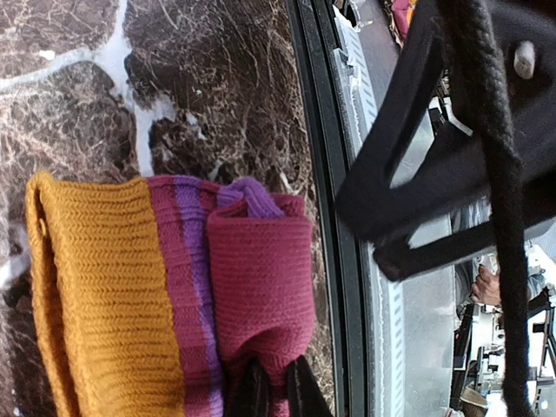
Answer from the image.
Q1. How much distance separates the camera from pixel x=367, y=200?
A1. I'd say 7.2 cm.

Q2. Could you estimate how far pixel x=54, y=239 is from the camera?
A2. I'd say 5.8 cm.

Q3. camera to pixel x=183, y=187 distance pls
A3. About 9.0 cm.

Q4. Given pixel x=93, y=267 and pixel x=163, y=171, return the one farther from the camera.
A4. Pixel x=163, y=171 is further.

